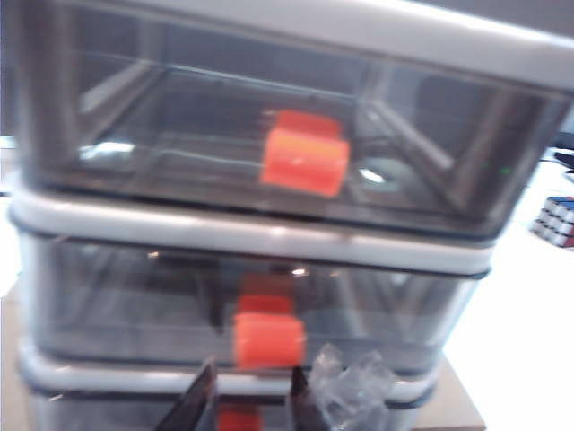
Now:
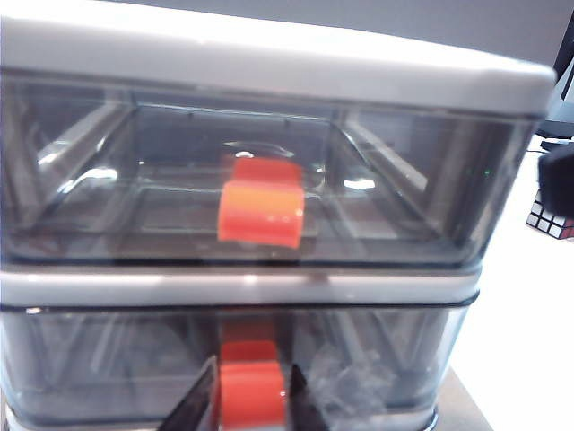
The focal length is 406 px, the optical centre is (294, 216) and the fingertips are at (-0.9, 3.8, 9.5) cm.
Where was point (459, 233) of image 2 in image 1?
[479, 209]
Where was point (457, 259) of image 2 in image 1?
[475, 233]
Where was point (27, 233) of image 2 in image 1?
[63, 168]
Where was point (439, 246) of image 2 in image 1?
[459, 220]
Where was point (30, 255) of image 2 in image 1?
[66, 186]
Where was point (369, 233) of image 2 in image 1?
[390, 203]
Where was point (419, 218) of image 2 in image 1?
[440, 195]
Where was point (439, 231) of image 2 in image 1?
[460, 206]
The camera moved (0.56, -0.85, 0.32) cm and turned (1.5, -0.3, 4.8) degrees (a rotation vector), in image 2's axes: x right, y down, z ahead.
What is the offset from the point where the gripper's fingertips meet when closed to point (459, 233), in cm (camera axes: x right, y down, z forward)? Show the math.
Match in image 1: (479, 209)
Lens distortion: small
Corrected for the turn = (479, 209) rotated by (-1.5, 0.3, -4.8) degrees = (481, 204)
Shift in y = 204 - 233 = -29 px
Pixels from centre = 204 - 216 = -12 px
Depth = (focal length * move down - pixels from centre * move ahead) / shift = (406 * (-0.85) - (-12) * 0.32) / (-29) = (-345.1 - (-3.84)) / (-29) = -341.26 / (-29) = 11.8 cm
Right of the camera = (x - centre x) * depth / focal length = (459 - 294) * 11.8 / 406 = 4.8 cm
Down from the camera = (y - centre y) * depth / focal length = (233 - 216) * 11.8 / 406 = 0.5 cm
Offset = (right, down, depth) - fingertips = (4.8, 0.5, 11.8) - (-0.9, 3.8, 9.5) = (5.7, -3.3, 2.3) cm
Between the fingers? no
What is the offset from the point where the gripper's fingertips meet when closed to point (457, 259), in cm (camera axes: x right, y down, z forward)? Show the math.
Match in image 1: (475, 233)
Lens distortion: small
Corrected for the turn = (475, 233) rotated by (-1.5, 0.3, -4.8) degrees = (479, 228)
Shift in y = 228 - 259 = -31 px
Pixels from centre = 228 - 216 = 12 px
Depth = (focal length * move down - pixels from centre * move ahead) / shift = (406 * (-0.85) - 12 * 0.32) / (-31) = (-345.1 - 3.84) / (-31) = -348.94 / (-31) = 11.3 cm
Right of the camera = (x - centre x) * depth / focal length = (457 - 294) * 11.3 / 406 = 4.5 cm
Down from the camera = (y - centre y) * depth / focal length = (259 - 216) * 11.3 / 406 = 1.2 cm
Offset = (right, down, depth) - fingertips = (4.5, 1.2, 11.3) - (-0.9, 3.8, 9.5) = (5.4, -2.6, 1.8) cm
Between the fingers? no
